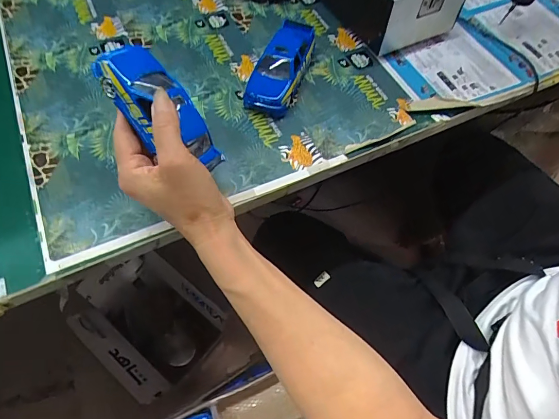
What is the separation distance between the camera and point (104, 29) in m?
0.512

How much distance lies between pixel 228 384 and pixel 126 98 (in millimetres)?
533

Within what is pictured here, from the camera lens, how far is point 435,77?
1.579 feet

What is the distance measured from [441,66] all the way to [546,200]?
0.262 meters

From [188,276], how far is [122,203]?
456mm

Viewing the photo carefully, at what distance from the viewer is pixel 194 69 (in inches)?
18.57

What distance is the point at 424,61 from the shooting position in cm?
49.3

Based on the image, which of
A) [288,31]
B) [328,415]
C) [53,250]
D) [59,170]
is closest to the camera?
[328,415]

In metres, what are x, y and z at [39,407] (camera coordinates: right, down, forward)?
(-0.586, 0.485, 0.948)

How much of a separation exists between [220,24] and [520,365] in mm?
515

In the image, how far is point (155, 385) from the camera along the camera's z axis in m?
0.772

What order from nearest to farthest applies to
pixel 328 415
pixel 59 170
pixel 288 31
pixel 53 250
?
pixel 328 415
pixel 53 250
pixel 59 170
pixel 288 31

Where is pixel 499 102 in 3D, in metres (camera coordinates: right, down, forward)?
(0.265, -0.129, 0.467)

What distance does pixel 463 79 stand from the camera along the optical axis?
480 millimetres

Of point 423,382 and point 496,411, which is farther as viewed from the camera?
point 423,382

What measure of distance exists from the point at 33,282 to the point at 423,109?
0.435 m

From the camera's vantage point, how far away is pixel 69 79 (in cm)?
46.6

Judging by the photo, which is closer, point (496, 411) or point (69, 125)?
point (496, 411)

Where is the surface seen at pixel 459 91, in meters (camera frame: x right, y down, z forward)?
(0.218, -0.143, 0.470)

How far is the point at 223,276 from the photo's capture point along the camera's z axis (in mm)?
310

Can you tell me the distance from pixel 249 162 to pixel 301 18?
0.235m

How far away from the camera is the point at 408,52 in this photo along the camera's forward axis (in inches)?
19.63

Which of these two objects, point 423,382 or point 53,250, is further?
point 423,382
